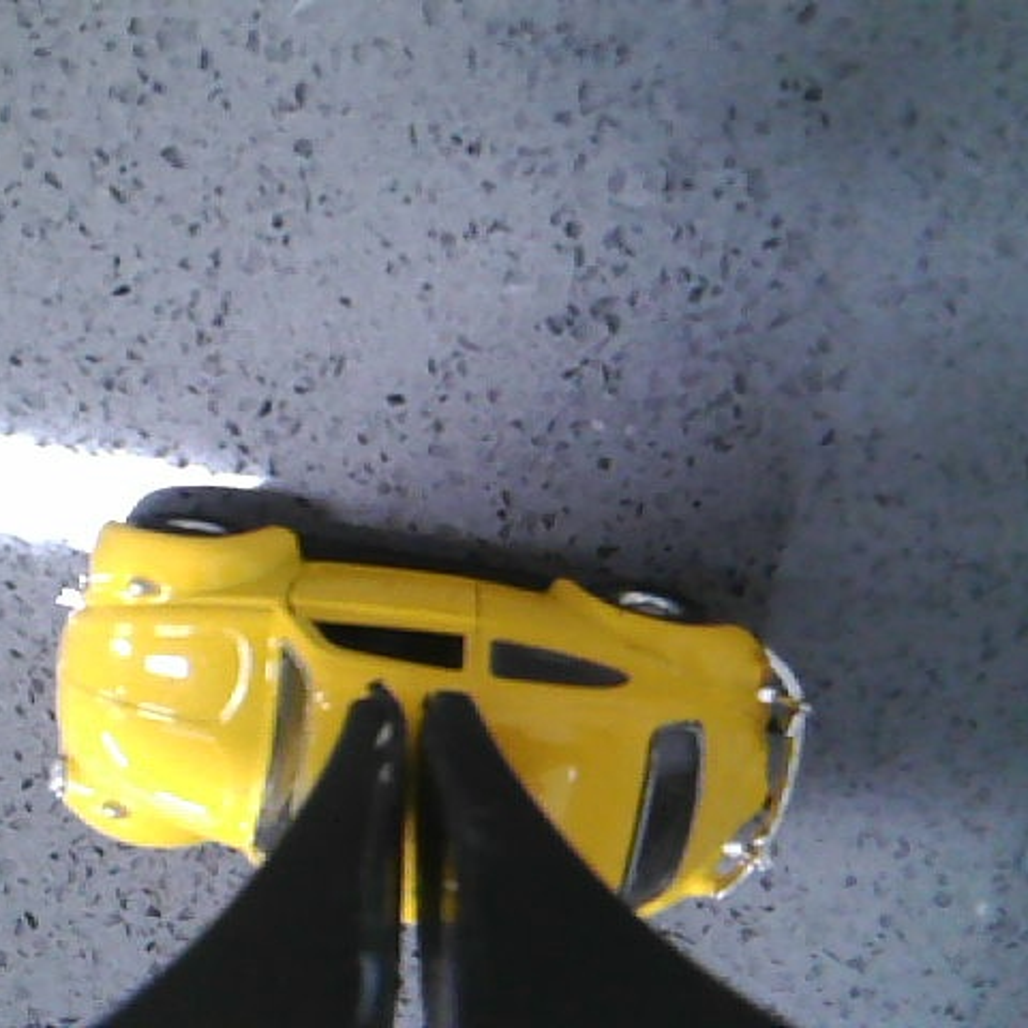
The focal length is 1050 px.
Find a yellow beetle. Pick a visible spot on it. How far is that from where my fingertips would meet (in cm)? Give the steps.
Where the fingertips would meet: at (408, 776), depth ≈ 11.7 cm
Yellow beetle: at (219, 652), depth ≈ 14.3 cm
Forward = object depth - fingertip depth = 14.3 - 11.7 = 2.6 cm
Right of the fingertips ≈ -2.6 cm
Down from the fingertips ≈ -1.0 cm
Total distance = √(forward² + right² + down²) = √(2.6² + (-2.6)² + (-1.0)²) = 3.8 cm
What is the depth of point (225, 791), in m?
0.143
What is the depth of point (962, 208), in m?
0.156
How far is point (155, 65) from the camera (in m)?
0.157
